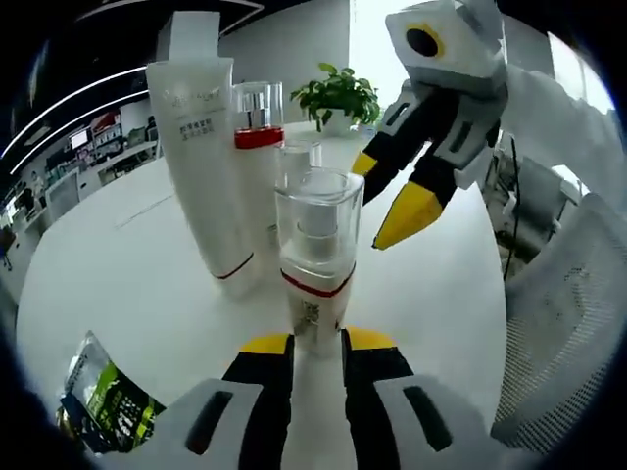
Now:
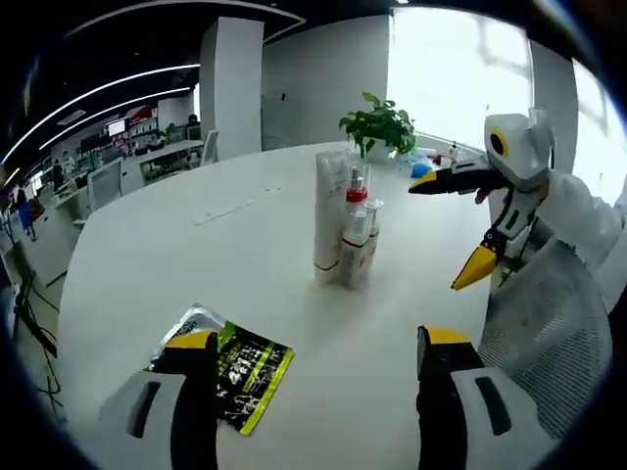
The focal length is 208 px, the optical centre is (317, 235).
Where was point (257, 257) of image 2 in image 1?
[156, 262]
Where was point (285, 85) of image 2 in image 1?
[244, 75]
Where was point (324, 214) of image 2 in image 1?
[178, 175]
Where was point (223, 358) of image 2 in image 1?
[107, 410]
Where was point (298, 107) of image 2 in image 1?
hidden
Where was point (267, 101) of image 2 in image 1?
hidden
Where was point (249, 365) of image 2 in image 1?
[131, 425]
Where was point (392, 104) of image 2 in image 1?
[351, 72]
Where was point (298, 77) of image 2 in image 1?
[256, 65]
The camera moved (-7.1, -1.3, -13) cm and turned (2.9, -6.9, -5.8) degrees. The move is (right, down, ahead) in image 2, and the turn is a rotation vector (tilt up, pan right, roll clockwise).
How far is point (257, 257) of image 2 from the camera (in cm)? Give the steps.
In image 1: (156, 262)
Lens distortion: too large to triangulate
Depth ~ 35.0 cm
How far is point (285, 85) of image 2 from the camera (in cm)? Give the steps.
In image 1: (244, 75)
Lens distortion: too large to triangulate
Depth ~ 277.7 cm
